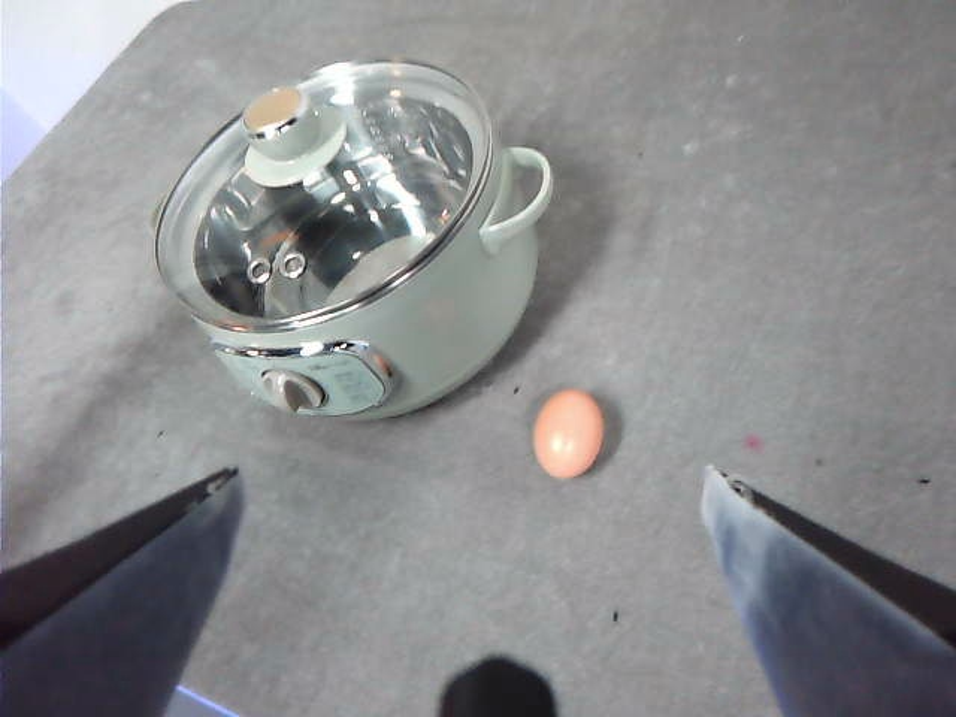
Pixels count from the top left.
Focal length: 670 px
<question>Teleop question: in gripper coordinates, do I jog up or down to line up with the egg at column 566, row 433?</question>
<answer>down</answer>
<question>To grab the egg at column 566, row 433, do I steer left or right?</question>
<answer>right</answer>
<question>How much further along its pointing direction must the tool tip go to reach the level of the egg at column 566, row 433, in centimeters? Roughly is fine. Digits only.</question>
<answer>25</answer>
